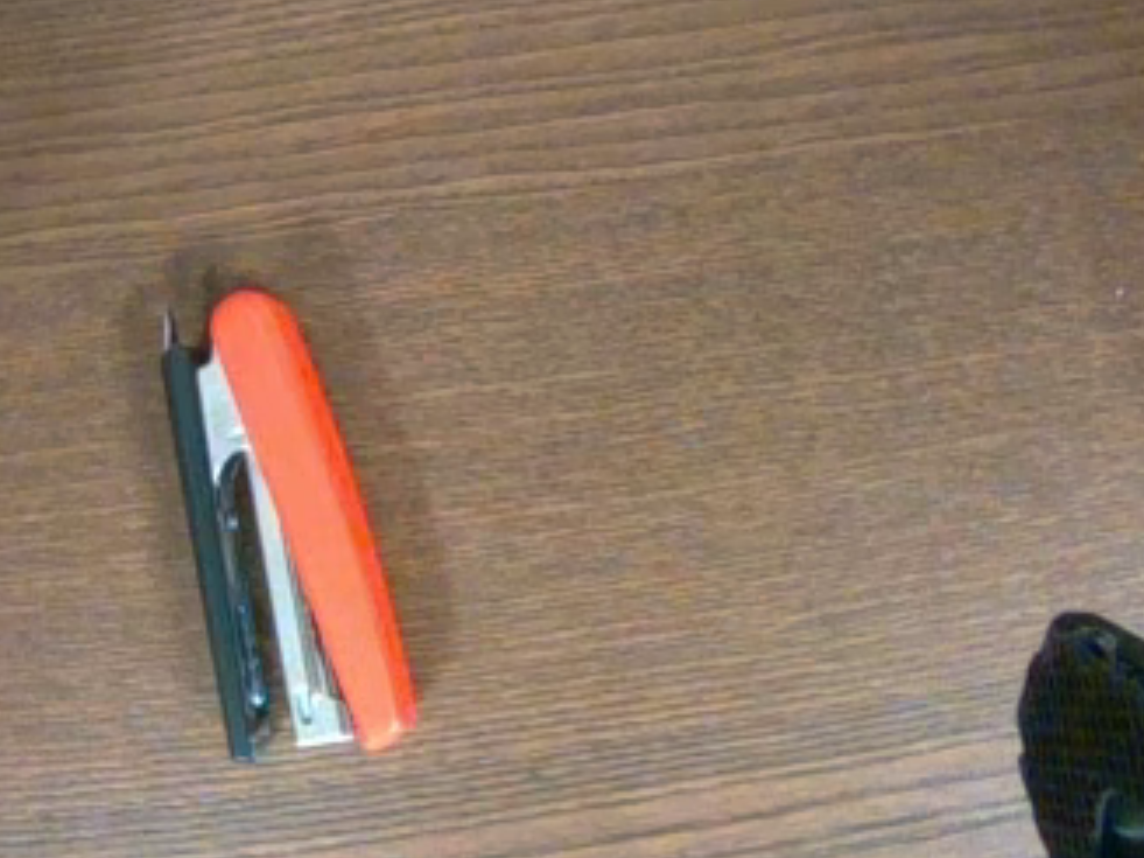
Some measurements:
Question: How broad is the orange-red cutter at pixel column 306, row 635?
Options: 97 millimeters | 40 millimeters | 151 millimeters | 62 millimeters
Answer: 40 millimeters

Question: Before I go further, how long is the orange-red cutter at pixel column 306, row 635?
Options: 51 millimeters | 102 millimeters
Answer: 102 millimeters

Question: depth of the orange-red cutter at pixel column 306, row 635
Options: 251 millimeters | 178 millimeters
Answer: 251 millimeters

